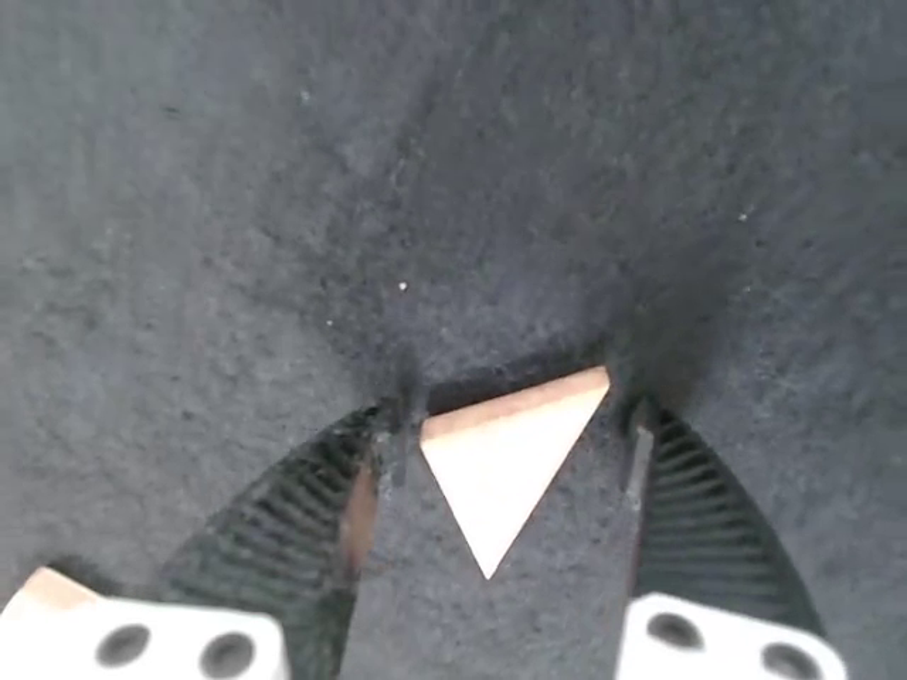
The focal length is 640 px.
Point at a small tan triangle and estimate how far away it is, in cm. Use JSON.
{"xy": [503, 459], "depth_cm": 11.2}
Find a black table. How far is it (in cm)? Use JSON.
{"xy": [214, 170], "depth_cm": 10.4}
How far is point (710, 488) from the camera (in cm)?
9.6
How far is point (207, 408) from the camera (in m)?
0.125
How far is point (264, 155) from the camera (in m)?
0.102
